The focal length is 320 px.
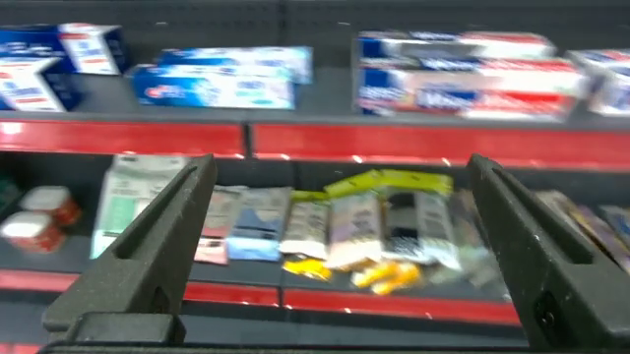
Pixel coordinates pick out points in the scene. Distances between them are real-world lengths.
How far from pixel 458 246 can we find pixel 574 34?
1.379 ft

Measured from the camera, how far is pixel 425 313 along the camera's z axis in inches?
24.66

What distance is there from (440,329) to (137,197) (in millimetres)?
865

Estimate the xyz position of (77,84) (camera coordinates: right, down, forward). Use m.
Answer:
(-0.328, -0.135, 0.460)

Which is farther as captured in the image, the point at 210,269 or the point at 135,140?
the point at 210,269

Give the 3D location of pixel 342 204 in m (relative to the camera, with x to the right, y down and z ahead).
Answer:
(0.073, 0.058, 0.757)

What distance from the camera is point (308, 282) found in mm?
670

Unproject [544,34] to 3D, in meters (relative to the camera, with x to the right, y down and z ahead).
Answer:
(0.400, -0.247, 0.551)

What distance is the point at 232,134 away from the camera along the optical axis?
1.251 feet

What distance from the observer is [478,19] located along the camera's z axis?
22.00 inches

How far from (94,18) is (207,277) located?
0.550 m

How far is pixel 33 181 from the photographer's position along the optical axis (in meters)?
0.897

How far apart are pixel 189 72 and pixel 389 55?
24.6cm

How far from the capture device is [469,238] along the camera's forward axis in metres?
0.671

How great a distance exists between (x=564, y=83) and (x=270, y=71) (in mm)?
313

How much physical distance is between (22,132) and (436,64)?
1.660ft

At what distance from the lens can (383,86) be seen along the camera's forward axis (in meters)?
0.352

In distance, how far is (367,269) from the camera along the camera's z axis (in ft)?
2.116

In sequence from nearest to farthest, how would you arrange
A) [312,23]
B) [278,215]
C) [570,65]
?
[570,65], [312,23], [278,215]

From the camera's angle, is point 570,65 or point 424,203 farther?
point 424,203

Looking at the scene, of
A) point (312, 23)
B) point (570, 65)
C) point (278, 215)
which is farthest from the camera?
point (278, 215)

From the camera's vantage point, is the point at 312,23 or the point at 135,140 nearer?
the point at 135,140

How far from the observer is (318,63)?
0.486 metres
